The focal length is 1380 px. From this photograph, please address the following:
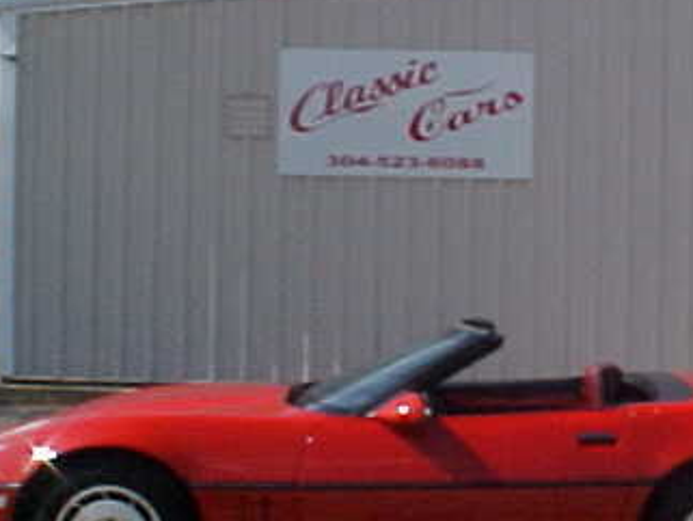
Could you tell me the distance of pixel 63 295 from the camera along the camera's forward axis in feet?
40.1

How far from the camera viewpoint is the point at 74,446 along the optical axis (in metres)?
5.50

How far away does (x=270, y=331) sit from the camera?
1195 centimetres

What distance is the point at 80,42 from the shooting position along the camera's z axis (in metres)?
12.2

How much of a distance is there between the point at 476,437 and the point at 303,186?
682 centimetres

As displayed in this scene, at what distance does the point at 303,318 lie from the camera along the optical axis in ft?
39.2

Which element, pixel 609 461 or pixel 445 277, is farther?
pixel 445 277

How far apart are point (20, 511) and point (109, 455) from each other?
42cm

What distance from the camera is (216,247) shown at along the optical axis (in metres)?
12.0

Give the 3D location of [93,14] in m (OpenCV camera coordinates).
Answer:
(-2.17, -2.12, 12.20)

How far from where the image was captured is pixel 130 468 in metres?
5.46

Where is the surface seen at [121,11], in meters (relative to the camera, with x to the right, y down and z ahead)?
(-1.93, -2.14, 12.17)

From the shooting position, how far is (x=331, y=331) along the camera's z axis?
11.9 metres

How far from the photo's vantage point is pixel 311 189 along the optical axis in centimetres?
1196

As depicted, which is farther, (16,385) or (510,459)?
(16,385)

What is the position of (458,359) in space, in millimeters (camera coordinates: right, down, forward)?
(455, 403, 5578)

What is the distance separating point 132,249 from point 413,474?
718 cm

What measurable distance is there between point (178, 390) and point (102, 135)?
19.7ft

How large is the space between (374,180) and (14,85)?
324cm

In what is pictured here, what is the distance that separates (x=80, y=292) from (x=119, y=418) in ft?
22.2

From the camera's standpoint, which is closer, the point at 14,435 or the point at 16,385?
the point at 14,435
